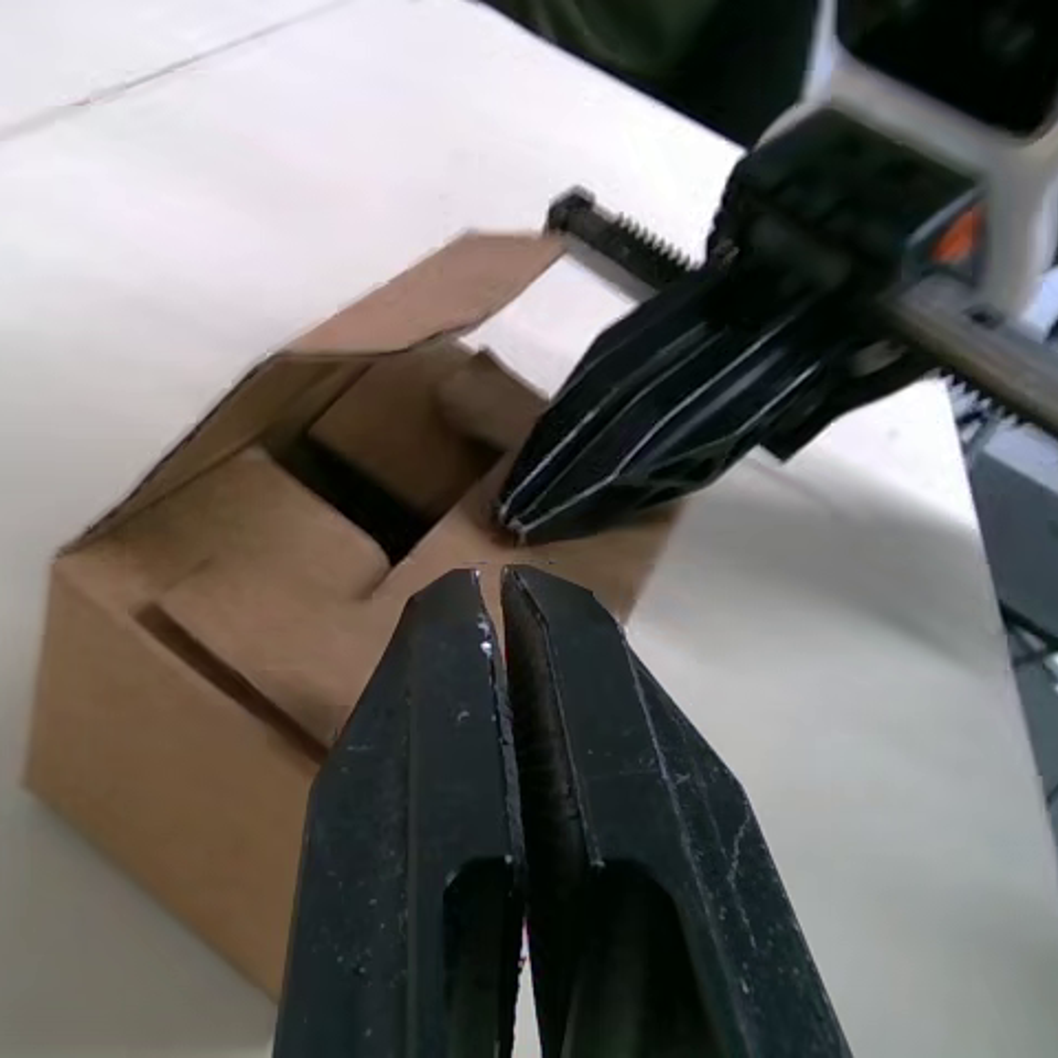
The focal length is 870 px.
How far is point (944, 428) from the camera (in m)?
0.403
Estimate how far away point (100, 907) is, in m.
0.138
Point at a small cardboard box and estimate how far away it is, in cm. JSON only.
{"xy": [223, 616], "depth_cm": 11.4}
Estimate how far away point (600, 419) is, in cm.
14.3
